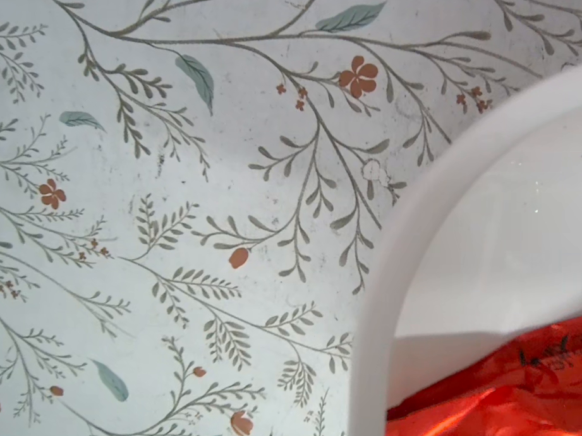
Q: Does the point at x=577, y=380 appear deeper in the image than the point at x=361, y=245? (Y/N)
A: N.
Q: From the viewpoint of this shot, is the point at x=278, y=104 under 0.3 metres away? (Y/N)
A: Y.
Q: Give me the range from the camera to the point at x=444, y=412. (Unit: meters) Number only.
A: 0.12
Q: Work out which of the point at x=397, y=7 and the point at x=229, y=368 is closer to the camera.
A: point at x=397, y=7
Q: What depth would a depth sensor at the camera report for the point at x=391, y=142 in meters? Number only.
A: 0.18
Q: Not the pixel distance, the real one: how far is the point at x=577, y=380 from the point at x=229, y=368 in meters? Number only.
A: 0.16
